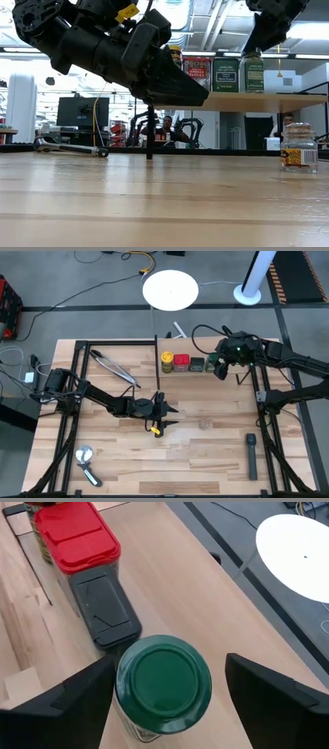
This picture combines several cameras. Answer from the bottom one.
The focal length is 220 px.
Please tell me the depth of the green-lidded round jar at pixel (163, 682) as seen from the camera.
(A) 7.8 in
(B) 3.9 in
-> (B) 3.9 in
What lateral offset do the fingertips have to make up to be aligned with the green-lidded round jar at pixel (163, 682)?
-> 0.2 in to the left
